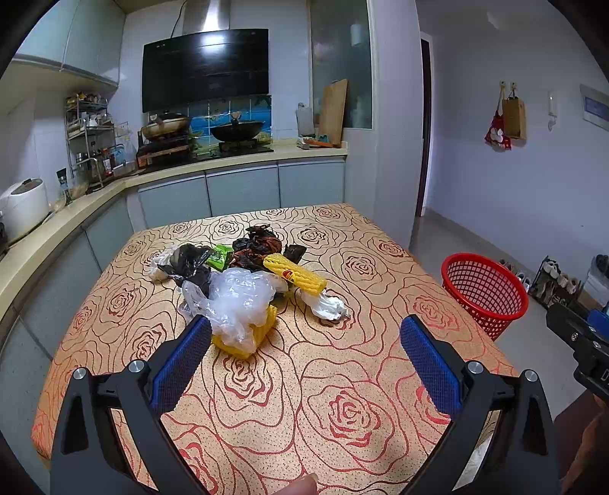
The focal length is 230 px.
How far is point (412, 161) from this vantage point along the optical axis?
1055 millimetres

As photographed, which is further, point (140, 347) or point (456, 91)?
point (456, 91)

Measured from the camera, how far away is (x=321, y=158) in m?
1.184

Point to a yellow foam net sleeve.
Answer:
[263,331]

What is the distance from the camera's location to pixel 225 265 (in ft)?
1.269

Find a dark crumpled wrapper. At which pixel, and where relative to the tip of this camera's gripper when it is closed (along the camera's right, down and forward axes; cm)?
(259, 248), offset (-6.3, -4.2, 19.6)

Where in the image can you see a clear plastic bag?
(236, 301)

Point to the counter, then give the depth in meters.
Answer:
(304, 153), 1.144 meters

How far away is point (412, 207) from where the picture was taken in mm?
1202

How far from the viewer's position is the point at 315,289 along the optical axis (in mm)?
272

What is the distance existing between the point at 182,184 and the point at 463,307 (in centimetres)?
117.3

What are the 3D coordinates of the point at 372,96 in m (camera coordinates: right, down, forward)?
(0.310, -0.719, 0.869)

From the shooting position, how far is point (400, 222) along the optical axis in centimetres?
122.7

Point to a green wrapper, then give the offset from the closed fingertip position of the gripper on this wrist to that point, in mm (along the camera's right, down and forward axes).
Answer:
[220,258], offset (-149, -25, 268)

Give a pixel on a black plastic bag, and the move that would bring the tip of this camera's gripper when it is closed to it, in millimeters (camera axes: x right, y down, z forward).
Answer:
[188,263], offset (-127, -23, 107)

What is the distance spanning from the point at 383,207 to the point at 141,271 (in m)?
1.081

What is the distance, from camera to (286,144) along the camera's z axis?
1.490 m

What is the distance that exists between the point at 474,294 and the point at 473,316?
20.1 centimetres

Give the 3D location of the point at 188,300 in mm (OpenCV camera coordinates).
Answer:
(-109, 44, 199)

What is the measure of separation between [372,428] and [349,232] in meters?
0.416

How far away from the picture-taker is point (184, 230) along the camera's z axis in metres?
0.559

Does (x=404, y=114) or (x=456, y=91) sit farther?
(x=456, y=91)

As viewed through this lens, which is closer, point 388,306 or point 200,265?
point 200,265
